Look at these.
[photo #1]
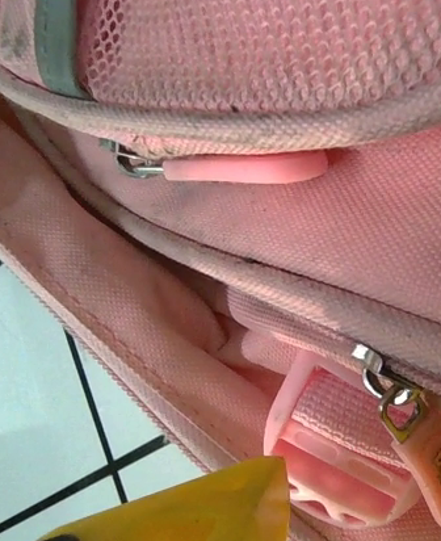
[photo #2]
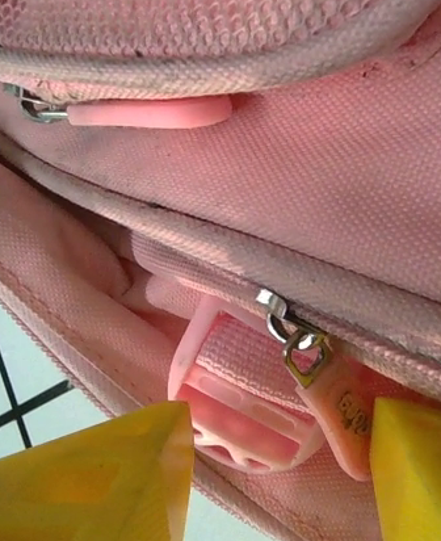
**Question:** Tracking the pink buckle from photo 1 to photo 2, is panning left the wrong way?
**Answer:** No.

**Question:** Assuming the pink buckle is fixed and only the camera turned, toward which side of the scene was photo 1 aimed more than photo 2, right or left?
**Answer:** Left.

